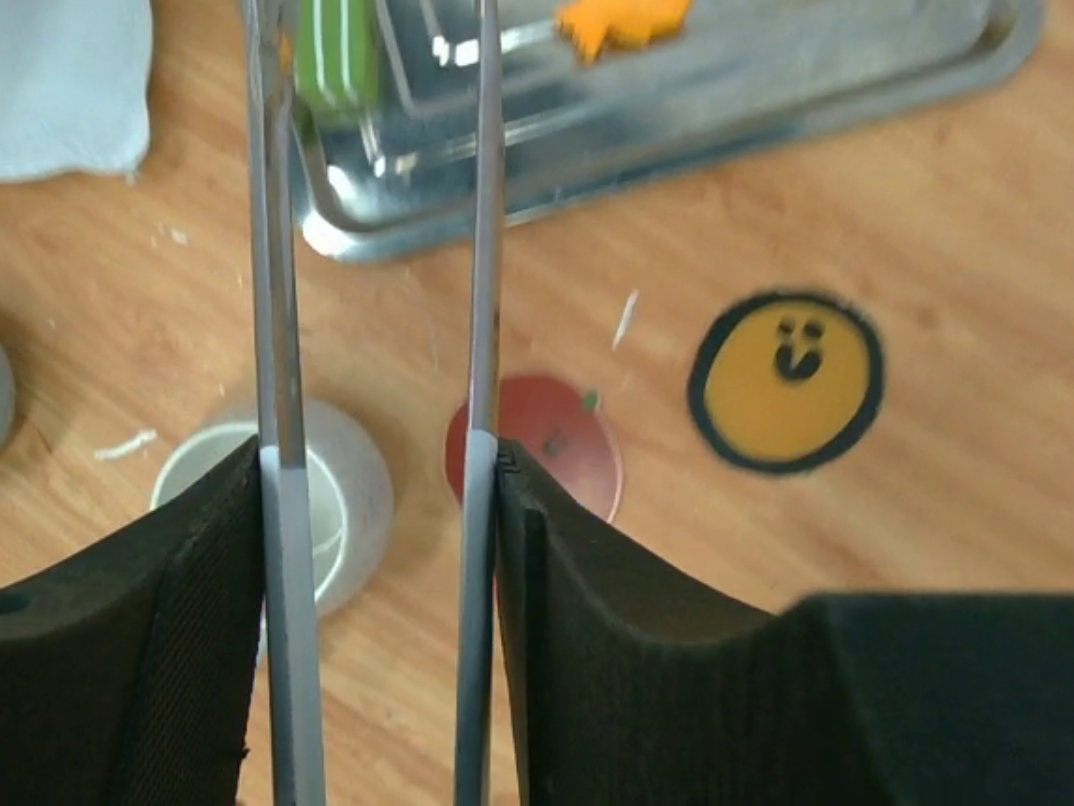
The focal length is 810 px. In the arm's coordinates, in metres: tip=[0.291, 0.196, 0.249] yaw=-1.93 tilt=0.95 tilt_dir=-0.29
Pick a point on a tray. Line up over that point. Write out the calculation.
Tray: pixel (814, 49)
Where the gripper would land: (455, 435)
Error right in the image ≈ 0.166 m
Error up in the image ≈ 0.180 m
Image right, in the arm's axes = (cos(yaw), sin(yaw)) = (cos(-1.93), sin(-1.93)) = (-0.352, -0.936)
Image up, in the arm's axes = (-sin(yaw), cos(yaw)) = (0.936, -0.352)
Move = error right × image right + error up × image up = 0.166 × (-0.352, -0.936) + 0.180 × (0.936, -0.352) = (0.110, -0.219) m
New position = tip + move = (0.291, 0.196) + (0.110, -0.219) = (0.401, -0.023) m
Length of the move = √(0.110² + (-0.219)²) = 0.245 m
Lined up to begin with (within 0.02 m)? 0.245 ≥ 0.02, so no
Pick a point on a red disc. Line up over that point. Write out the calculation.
Red disc: pixel (551, 417)
Where the gripper would land: (455, 435)
Error right in the image ≈ 0.045 m
Error up in the image ≈ 0.009 m
Image right, in the arm's axes = (cos(yaw), sin(yaw)) = (cos(-1.93), sin(-1.93)) = (-0.352, -0.936)
Image up, in the arm's axes = (-sin(yaw), cos(yaw)) = (0.936, -0.352)
Move = error right × image right + error up × image up = 0.045 × (-0.352, -0.936) + 0.009 × (0.936, -0.352) = (-0.007, -0.045) m
New position = tip + move = (0.291, 0.196) + (-0.007, -0.045) = (0.284, 0.151) m
Length of the move = √((-0.007)² + (-0.045)²) = 0.046 m
Lined up to begin with (within 0.02 m)? 0.046 ≥ 0.02, so no
